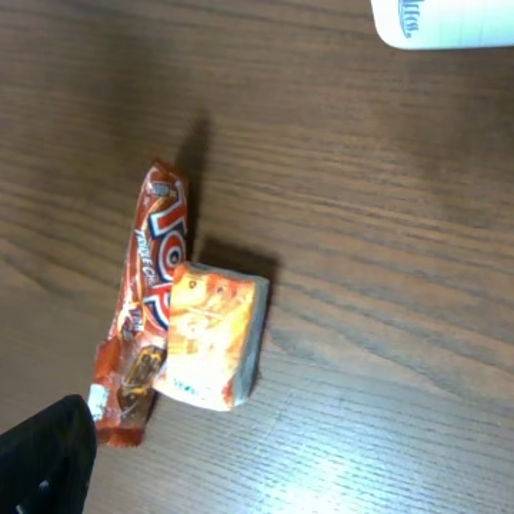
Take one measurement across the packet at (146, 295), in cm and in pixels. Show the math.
Actual size ~ 15.9 cm
Endpoints: (107, 443), (179, 175)
Apparent size = sqrt((179 - 107)**2 + (443 - 175)**2) = 278 px
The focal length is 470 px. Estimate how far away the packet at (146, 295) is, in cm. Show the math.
Distance from the camera = focal length * actual size / apparent size = 470 * 15.9 / 278 = 26.9 cm
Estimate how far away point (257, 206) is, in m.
0.28
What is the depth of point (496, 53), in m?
0.25
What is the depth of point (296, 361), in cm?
26.7
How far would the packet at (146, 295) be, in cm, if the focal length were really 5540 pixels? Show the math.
Distance from the camera = focal length * actual size / apparent size = 5540 * 15.9 / 278 = 316.9 cm
